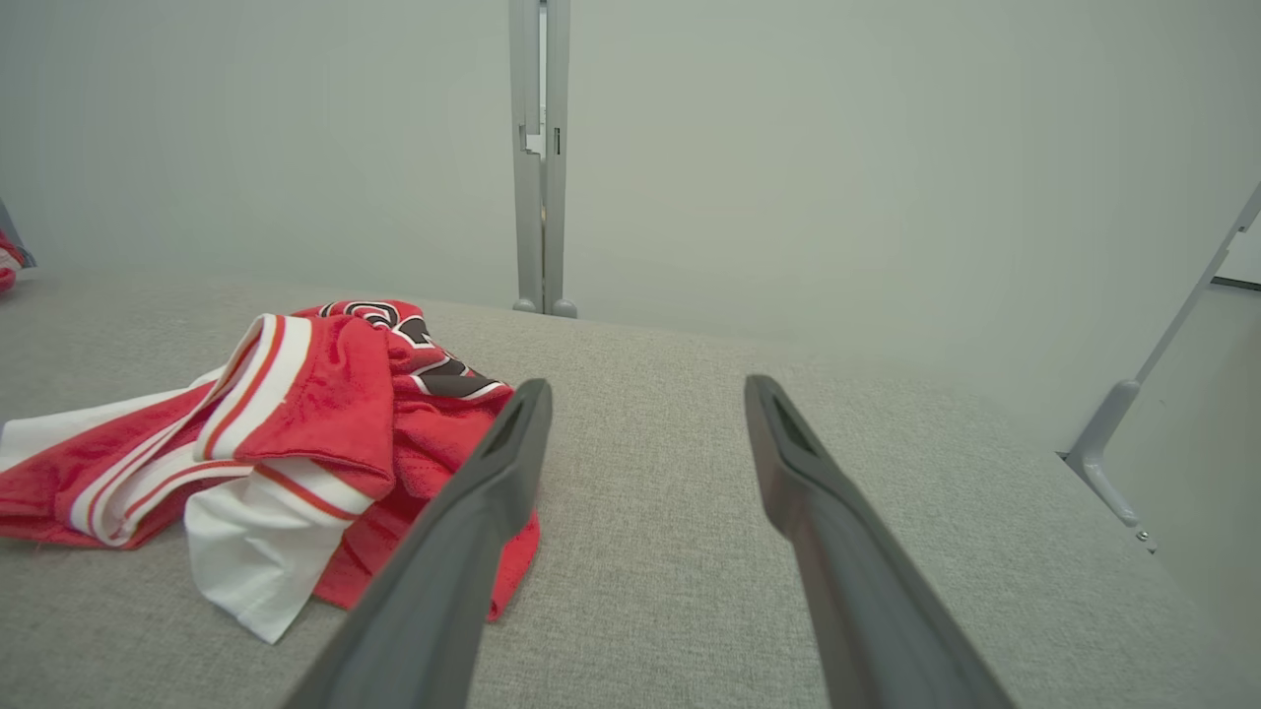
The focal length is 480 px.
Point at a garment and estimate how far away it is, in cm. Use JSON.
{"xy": [299, 454], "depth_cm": 17.1}
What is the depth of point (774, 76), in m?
0.620
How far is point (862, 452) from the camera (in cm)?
32.4
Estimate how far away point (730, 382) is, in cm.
38.6
